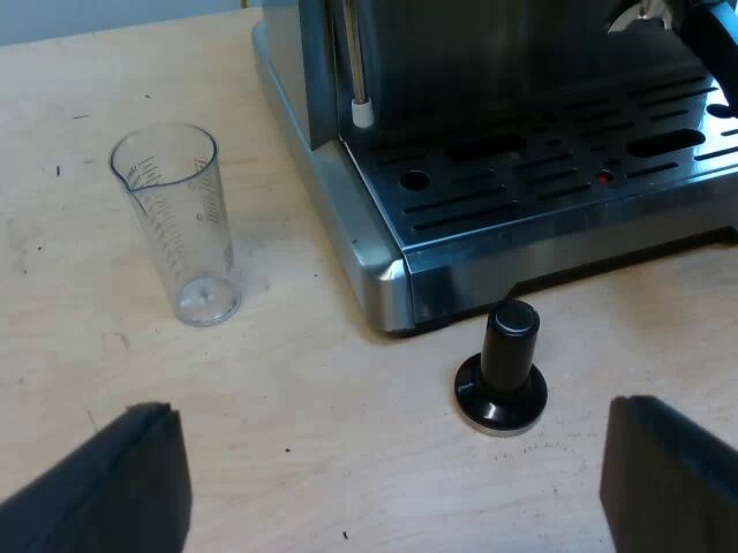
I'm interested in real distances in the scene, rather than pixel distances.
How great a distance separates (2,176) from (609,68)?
1.436 ft

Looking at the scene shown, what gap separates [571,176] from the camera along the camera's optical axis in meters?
0.424

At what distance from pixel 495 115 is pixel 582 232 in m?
0.113

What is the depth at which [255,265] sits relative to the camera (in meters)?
0.452

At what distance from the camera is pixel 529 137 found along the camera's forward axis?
0.451 meters

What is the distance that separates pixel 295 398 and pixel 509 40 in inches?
10.22

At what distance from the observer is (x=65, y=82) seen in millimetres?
594

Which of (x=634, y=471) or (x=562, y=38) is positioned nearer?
(x=634, y=471)

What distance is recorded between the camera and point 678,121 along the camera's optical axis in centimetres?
46.2

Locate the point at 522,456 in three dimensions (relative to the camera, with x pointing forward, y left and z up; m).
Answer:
(0.361, -0.074, -0.084)

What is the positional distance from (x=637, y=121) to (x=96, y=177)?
1.240 feet

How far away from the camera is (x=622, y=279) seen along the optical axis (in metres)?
0.444

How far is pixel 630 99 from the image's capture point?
0.479 m

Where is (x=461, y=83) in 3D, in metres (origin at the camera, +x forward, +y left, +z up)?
(0.454, -0.054, 0.137)

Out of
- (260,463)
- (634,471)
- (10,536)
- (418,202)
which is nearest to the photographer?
(10,536)

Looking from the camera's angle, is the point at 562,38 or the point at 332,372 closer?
the point at 332,372

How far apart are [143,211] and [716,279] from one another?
34.5cm

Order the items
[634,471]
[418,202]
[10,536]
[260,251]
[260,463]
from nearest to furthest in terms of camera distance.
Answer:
1. [10,536]
2. [634,471]
3. [260,463]
4. [418,202]
5. [260,251]

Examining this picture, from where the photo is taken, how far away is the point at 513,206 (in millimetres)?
407

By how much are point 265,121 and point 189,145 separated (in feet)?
0.627

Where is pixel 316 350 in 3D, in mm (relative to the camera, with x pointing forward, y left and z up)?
(407, 36, -33)

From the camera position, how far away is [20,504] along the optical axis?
83mm
